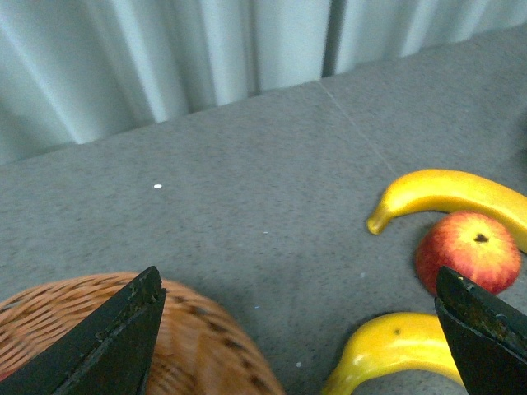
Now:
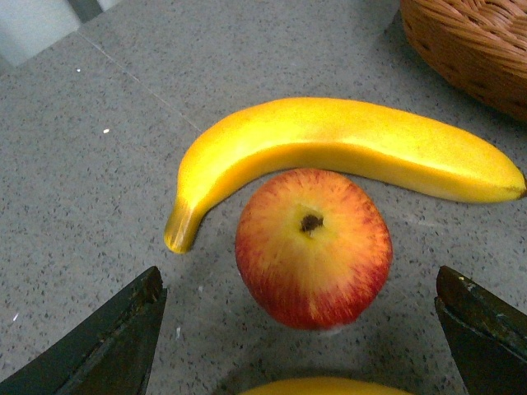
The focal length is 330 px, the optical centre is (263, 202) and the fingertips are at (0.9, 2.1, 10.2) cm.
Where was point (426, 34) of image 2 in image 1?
out of view
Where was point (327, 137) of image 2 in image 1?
[488, 202]
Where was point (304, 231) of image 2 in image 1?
[477, 241]
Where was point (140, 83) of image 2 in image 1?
[357, 127]
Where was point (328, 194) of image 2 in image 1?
[494, 228]
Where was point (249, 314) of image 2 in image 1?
[406, 282]
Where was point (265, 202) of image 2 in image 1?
[459, 219]
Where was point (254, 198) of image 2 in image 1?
[452, 216]
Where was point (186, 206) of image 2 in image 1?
[387, 209]
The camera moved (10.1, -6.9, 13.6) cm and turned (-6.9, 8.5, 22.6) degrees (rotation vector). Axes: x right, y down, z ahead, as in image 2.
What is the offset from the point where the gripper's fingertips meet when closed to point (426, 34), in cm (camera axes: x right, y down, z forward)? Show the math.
In image 1: out of view, so can't triangulate
Estimated depth ≈ 21.0 cm
Right of the camera ≈ 10.5 cm
Down from the camera ≈ -10.8 cm
Offset = (right, down, depth) - fingertips = (10.5, -10.8, 21.0) - (0.9, 2.1, 10.2) = (9.6, -12.9, 10.8) cm
Is that point where the fingertips would close? no
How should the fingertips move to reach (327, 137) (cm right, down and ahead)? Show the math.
In image 1: (488, 202)
Lens distortion: small
Without the rotation = (488, 202) rotated by (6.9, -8.5, -22.6) degrees = (404, 92)
Disparity in x = 404 - 327 = 77 px
Pixels from centre = 404 - 263 = 141 px
Depth = (focal length × move right - pixels from centre × move ahead) / disparity = (330 × 10.1 - 141 × 13.6) / 77 = (3333 - 1917.6) / 77 = 1415.4 / 77 = 18.4 cm
Right of the camera = (x - centre x) × depth / focal length = (327 - 263) × 18.4 / 330 = 3.6 cm
Down from the camera = (y - centre y) × depth / focal length = (137 - 202) × 18.4 / 330 = -3.6 cm
Offset = (right, down, depth) - fingertips = (3.6, -3.6, 18.4) - (0.9, 2.1, 10.2) = (2.7, -5.7, 8.2) cm
Is that point where the fingertips would close? no
